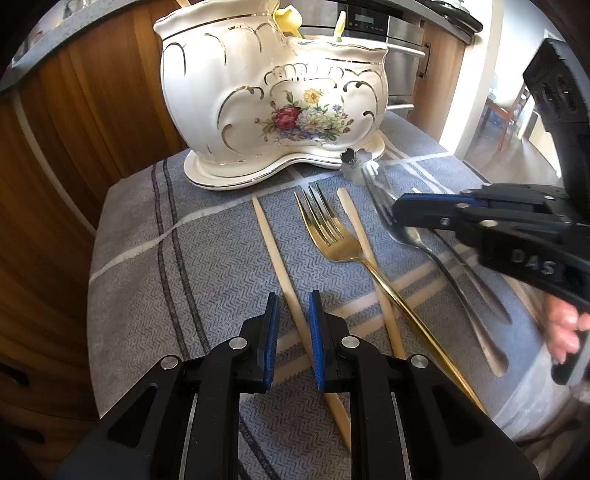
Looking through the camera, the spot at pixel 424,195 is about 12.0 cm away.
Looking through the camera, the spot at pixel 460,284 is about 13.0 cm away.
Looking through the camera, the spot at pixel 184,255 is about 14.8 cm away.
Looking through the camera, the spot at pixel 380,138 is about 19.5 cm away.
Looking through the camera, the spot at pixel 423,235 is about 15.6 cm away.
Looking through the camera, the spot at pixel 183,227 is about 16.2 cm away.
